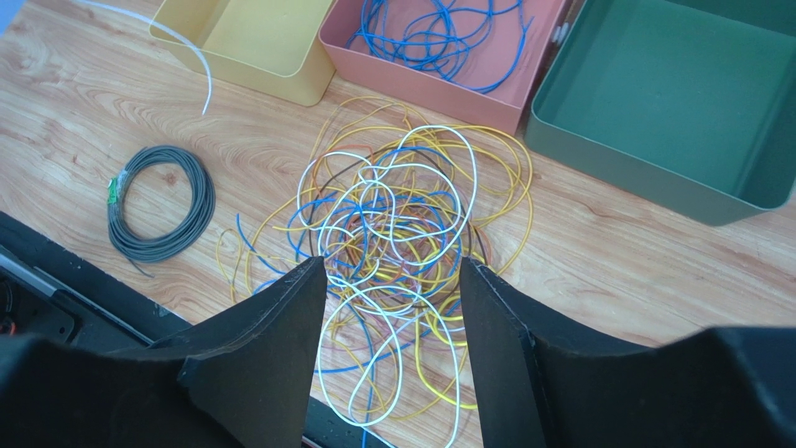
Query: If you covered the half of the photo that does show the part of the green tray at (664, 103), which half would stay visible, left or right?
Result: left
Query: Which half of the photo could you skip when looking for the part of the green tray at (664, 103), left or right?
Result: left
